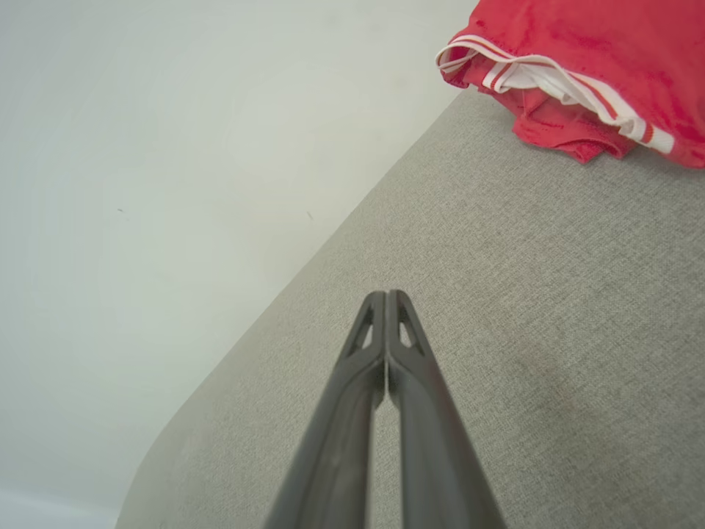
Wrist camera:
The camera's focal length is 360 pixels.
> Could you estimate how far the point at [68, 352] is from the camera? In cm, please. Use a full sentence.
The depth of the point at [68, 352] is 77.8 centimetres.
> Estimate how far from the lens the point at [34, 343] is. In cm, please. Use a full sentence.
The point at [34, 343] lies at roughly 76.2 centimetres from the camera.
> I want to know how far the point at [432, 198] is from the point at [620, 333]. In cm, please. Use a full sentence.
The straight-line distance between the point at [432, 198] and the point at [620, 333] is 20.2 centimetres.
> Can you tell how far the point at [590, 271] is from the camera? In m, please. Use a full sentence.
From the lens, the point at [590, 271] is about 0.160 metres away.
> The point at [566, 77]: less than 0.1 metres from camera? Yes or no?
No.
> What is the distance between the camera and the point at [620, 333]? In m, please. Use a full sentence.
Seen from the camera, the point at [620, 333] lies at a depth of 0.136 metres.
